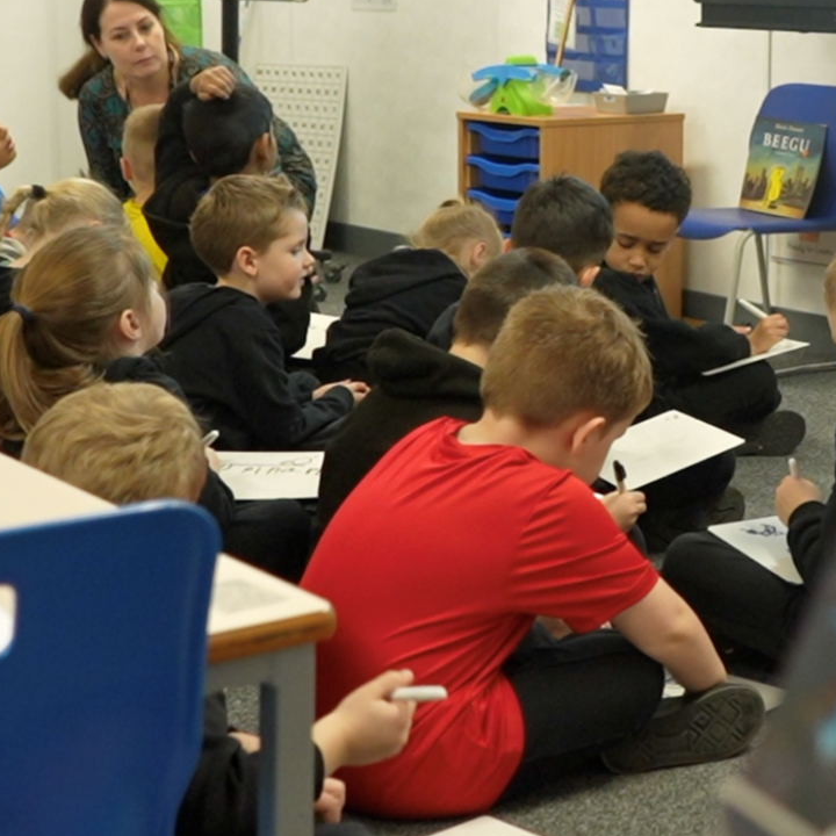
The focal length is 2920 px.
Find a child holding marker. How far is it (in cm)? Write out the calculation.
Location: (512, 574)
Endpoints: (517, 783), (527, 297)
Span in pixels = sqrt((527 - 517)^2 + (783 - 297)^2) = 486 px
Real span: about 52.5 cm
Depth = focal length * real span / span in pixels = 2920 * 52.5 / 486 = 315.4 cm
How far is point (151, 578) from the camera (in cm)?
209.8
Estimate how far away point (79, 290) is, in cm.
355.1
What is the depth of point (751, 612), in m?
3.63
